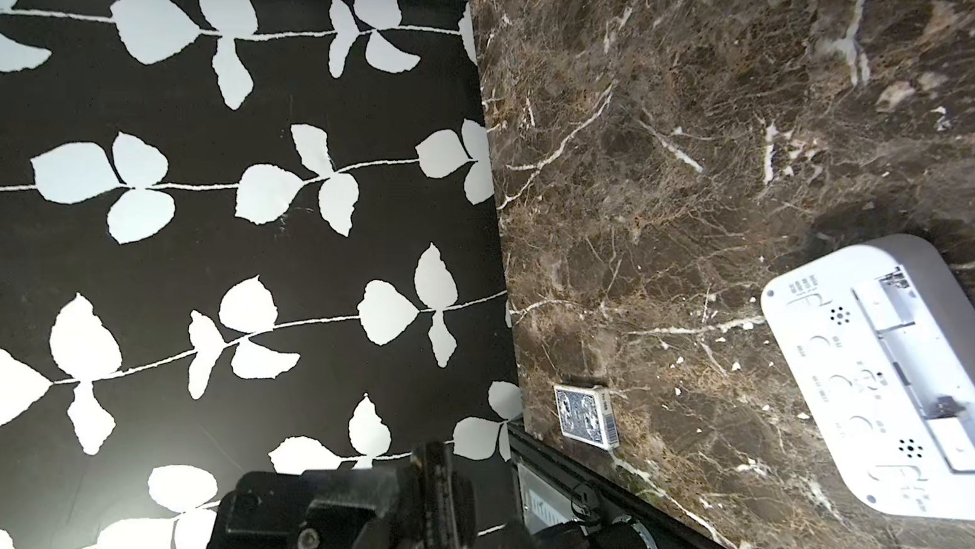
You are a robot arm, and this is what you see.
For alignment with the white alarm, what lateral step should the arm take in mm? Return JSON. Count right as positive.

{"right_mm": 251}

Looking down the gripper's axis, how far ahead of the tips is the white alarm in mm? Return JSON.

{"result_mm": 100}

